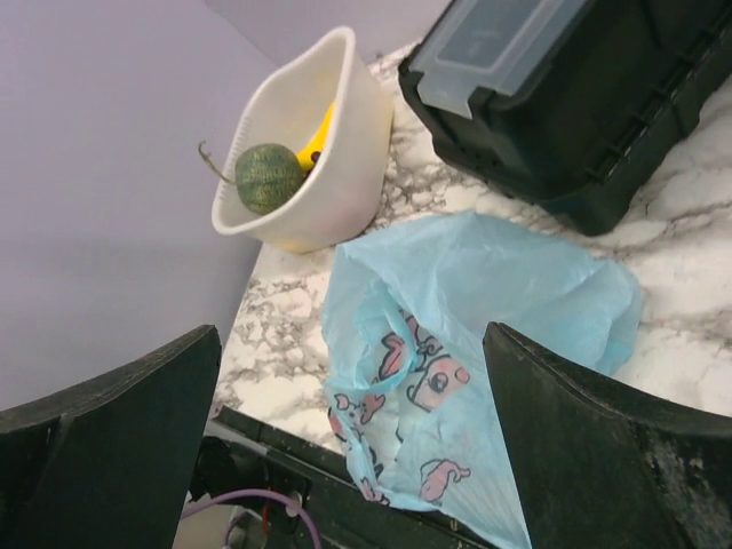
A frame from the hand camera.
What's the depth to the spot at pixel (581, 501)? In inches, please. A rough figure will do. Somewhere near 3in.
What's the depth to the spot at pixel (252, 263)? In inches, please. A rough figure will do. Somewhere near 37in.
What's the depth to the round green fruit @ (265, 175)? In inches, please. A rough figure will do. Somewhere near 27in.
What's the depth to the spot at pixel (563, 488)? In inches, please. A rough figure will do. Somewhere near 4in.
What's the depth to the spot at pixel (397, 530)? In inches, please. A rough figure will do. Somewhere near 19in.
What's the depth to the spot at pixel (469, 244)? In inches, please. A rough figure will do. Somewhere near 16in.
